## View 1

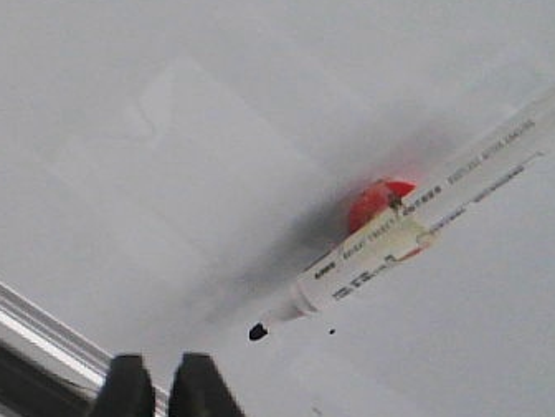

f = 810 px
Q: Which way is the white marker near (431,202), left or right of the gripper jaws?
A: right
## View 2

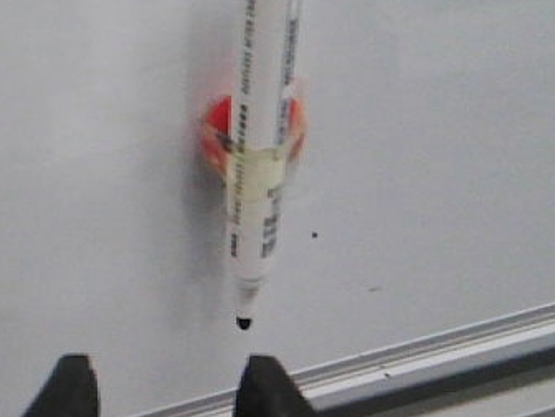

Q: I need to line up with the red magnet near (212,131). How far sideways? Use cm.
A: right by 1.4cm
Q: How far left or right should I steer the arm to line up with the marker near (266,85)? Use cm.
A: right by 2.6cm
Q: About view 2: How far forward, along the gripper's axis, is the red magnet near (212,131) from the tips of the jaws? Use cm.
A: 11.0cm
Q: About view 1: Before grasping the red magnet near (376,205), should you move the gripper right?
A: yes
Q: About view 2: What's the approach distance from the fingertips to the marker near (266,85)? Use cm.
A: 9.2cm
